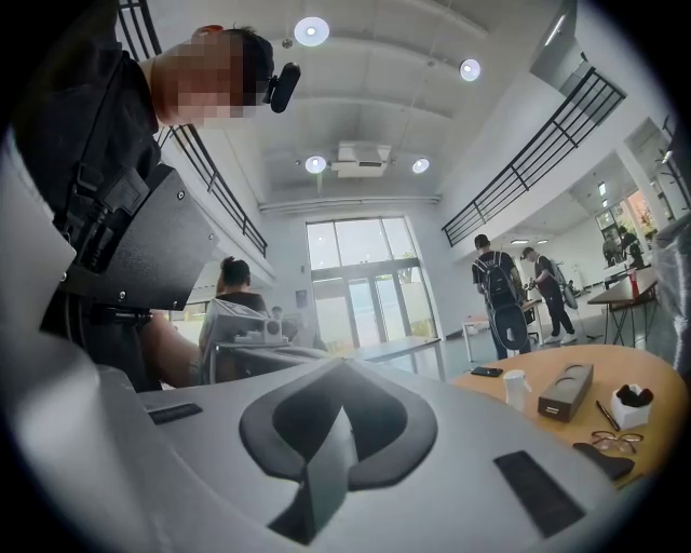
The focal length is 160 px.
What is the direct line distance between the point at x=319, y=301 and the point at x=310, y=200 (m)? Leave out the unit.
3.78
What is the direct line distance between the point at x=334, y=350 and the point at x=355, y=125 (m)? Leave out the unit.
7.74
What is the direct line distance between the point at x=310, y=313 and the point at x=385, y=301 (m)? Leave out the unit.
2.79
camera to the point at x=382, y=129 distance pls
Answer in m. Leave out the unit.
4.56
